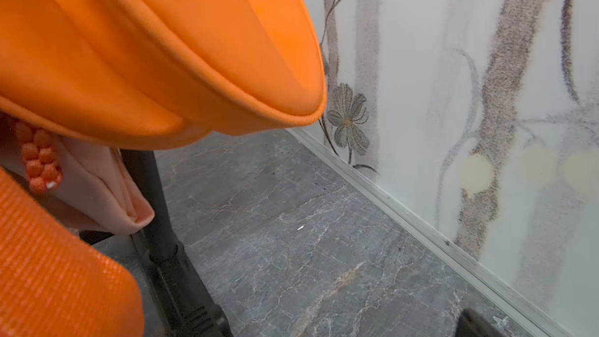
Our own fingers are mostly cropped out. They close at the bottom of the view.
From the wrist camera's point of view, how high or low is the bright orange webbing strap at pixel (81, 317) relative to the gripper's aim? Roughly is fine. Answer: In the eye-in-hand camera, the up/down gap between the gripper's aim and the bright orange webbing strap at pixel (81, 317) is 0.02 metres up.
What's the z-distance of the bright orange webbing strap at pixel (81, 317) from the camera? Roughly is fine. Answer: The depth of the bright orange webbing strap at pixel (81, 317) is 0.08 metres.
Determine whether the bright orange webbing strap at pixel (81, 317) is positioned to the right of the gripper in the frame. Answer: No.
